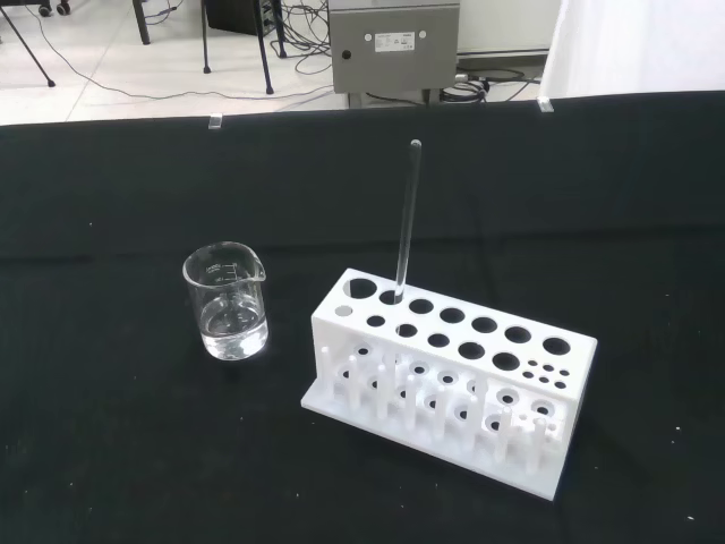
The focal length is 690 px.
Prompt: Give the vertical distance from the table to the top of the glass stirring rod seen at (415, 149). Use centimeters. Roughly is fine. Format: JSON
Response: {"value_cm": 24}

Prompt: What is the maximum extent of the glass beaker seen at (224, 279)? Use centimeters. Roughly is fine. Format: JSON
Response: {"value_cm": 12}

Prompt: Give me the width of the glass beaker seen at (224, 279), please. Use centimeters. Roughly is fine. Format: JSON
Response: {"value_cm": 6}

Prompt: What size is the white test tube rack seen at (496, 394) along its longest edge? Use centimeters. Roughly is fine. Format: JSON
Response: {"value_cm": 23}

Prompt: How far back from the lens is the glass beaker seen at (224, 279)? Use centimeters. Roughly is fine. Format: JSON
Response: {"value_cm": 68}

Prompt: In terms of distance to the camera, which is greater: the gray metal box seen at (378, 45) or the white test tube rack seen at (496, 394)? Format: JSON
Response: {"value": "gray metal box"}

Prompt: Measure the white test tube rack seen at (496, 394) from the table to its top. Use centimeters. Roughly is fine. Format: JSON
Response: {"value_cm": 9}

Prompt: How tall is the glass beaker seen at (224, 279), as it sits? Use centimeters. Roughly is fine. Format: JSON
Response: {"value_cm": 10}

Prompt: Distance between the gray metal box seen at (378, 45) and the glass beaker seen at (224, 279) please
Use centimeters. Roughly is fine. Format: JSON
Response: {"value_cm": 192}

